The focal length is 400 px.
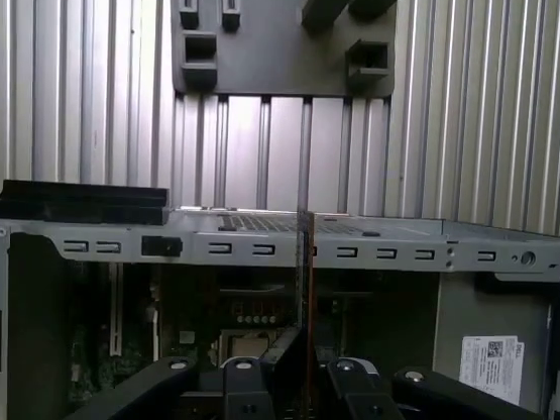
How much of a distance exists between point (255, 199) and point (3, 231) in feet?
0.709

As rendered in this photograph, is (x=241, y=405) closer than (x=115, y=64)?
Yes

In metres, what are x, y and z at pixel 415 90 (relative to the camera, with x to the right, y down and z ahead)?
(0.131, -0.116, 0.391)

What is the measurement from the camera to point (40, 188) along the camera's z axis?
8.41 inches

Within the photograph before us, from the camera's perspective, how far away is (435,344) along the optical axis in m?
0.241

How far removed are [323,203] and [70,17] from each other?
0.903 ft

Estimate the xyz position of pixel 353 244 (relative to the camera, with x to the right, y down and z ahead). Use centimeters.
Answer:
(3.9, 1.8, 21.1)

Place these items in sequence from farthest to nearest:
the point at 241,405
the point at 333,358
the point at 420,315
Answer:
the point at 420,315, the point at 333,358, the point at 241,405

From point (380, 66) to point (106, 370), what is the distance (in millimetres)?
361

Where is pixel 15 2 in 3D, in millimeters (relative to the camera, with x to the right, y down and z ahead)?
(-221, -173, 326)

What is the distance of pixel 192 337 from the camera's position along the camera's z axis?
14.08 inches

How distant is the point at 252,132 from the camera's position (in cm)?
36.7

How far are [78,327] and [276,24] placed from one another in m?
0.320

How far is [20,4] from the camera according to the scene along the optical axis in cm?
32.7

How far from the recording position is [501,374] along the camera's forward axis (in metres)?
0.250

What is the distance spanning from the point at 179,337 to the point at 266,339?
8.0 cm

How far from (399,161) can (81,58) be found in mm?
304

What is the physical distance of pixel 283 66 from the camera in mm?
363

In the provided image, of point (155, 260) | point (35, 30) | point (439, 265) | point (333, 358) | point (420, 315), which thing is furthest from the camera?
point (35, 30)

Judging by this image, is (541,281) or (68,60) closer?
(541,281)

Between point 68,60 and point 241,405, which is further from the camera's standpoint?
point 68,60

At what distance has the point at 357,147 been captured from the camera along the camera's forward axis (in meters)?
0.385

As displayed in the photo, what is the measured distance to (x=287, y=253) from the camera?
0.205m
